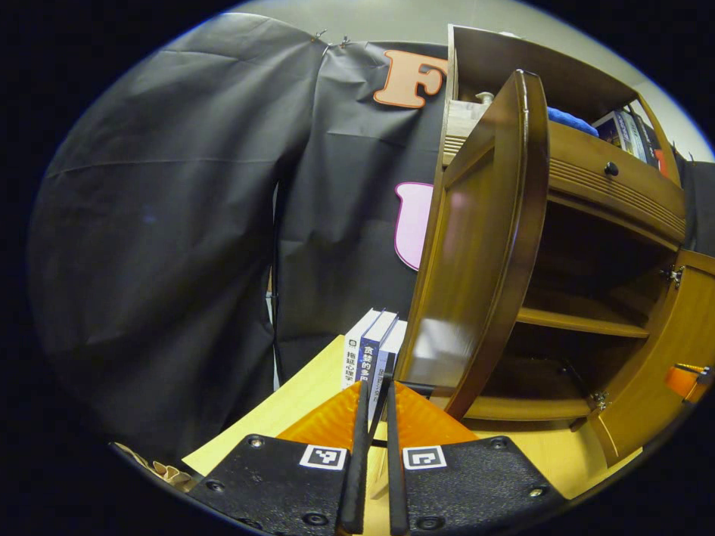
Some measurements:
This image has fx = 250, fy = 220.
Estimate how far from the lens the spot at pixel x=323, y=104 is. Measure in inches. A rough figure will do. Write numbers in words.
twenty-two inches
Answer this for the image: the spot at pixel x=576, y=196 closer to the camera than the spot at pixel x=327, y=379?
yes
Depth reading at the spot at pixel x=275, y=318? Measure in inches. A rough figure will do. Write numbers in words.
twenty-seven inches
What's the distance to the spot at pixel x=454, y=210 from the camera position? Measure in inches. A rough figure will do. Write numbers in words.
eleven inches
Work out how far the spot at pixel x=244, y=122 is from the camera's viewpoint. Measure in inches. A rough figure will do. Write numbers in words.
sixteen inches
How much distance separates the camera from the spot at pixel x=368, y=364? Measure in inches. A rough figure will do. Write numbers in words.
sixteen inches
